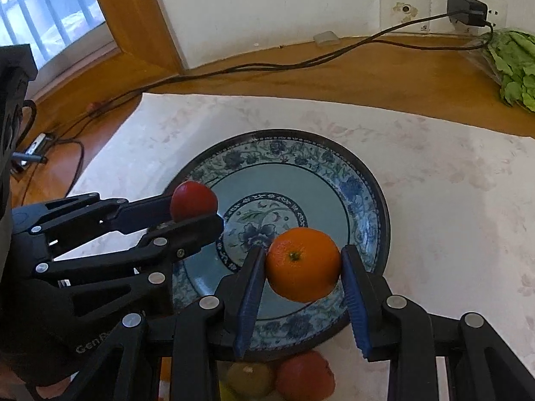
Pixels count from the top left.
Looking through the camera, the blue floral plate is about 20.7 centimetres away.
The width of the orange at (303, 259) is 3.3 centimetres.
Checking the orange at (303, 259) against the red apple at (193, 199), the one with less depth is the orange.
